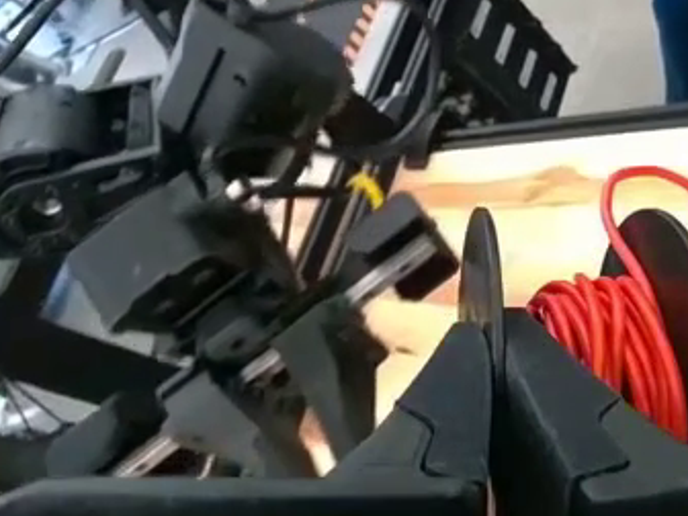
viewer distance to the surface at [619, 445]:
6.1 cm.
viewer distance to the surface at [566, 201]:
46.0 cm.
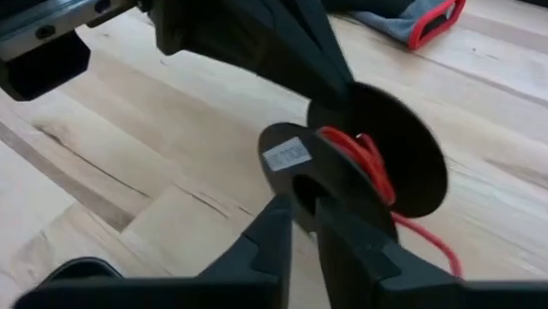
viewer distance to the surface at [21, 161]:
17.4 cm.
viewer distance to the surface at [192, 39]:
14.1 cm.
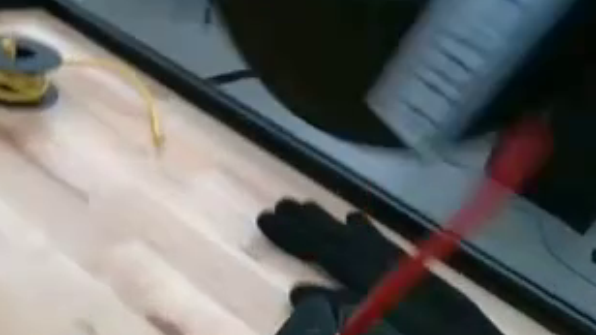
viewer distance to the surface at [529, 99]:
8.5 cm.
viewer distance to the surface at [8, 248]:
36.0 cm.
